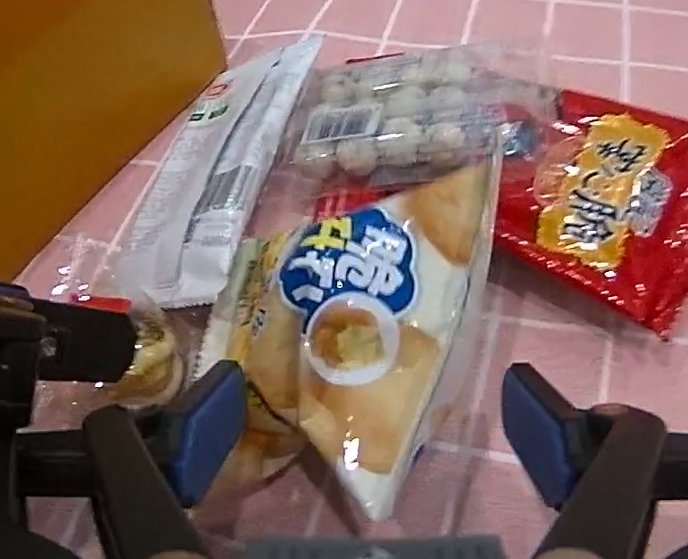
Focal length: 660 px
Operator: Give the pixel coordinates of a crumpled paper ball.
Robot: Not in this picture.
